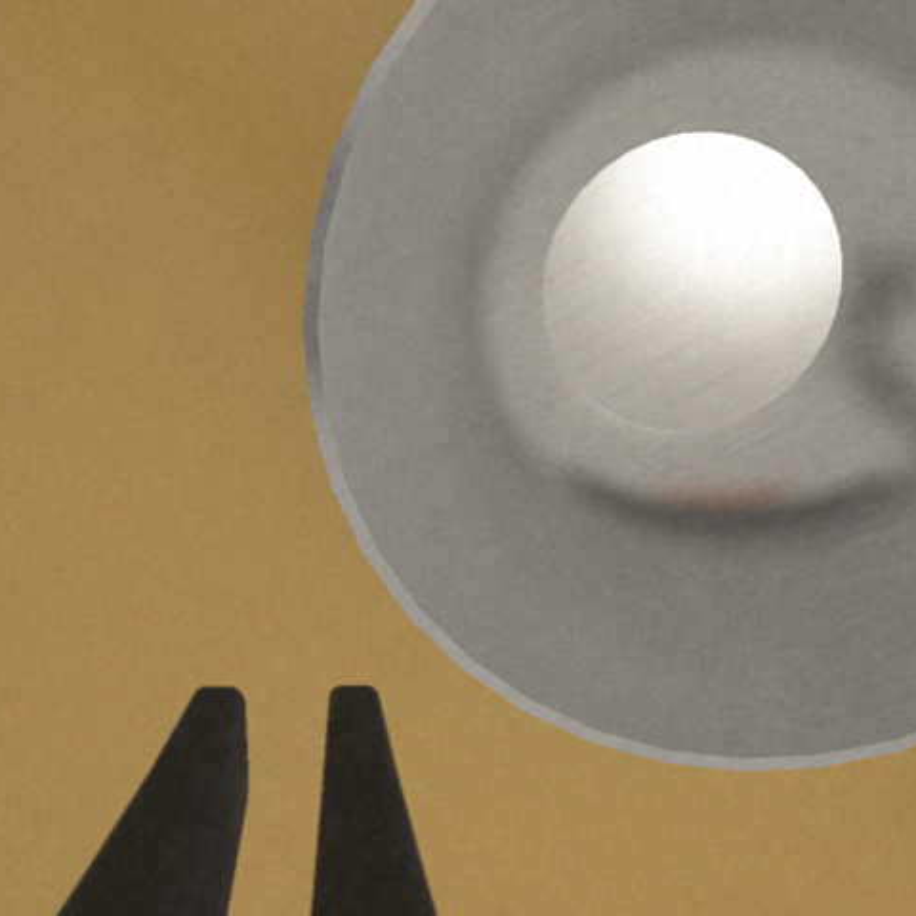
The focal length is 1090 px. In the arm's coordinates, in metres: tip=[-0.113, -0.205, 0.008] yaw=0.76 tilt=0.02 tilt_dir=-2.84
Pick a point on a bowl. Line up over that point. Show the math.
Bowl: pixel (752, 357)
Where the gripper would land: (334, 485)
Gap right in the image ≈ 0.108 m
Gap up in the image ≈ 0.012 m
Image right, in the arm's axes = (cos(yaw), sin(yaw)) = (cos(0.76), sin(0.76)) = (0.725, 0.689)
Image up, in the arm's axes = (-sin(yaw), cos(yaw)) = (-0.689, 0.725)
Move = gap right × image right + gap up × image up = 0.108 × (0.725, 0.689) + 0.012 × (-0.689, 0.725) = (0.070, 0.083) m
New position = tip + move = (-0.113, -0.205) + (0.070, 0.083) = (-0.043, -0.122) m
Distance to move = √(0.070² + 0.083²) = 0.109 m
Lined up to begin with (within 0.02 m)? 0.109 ≥ 0.02, so no
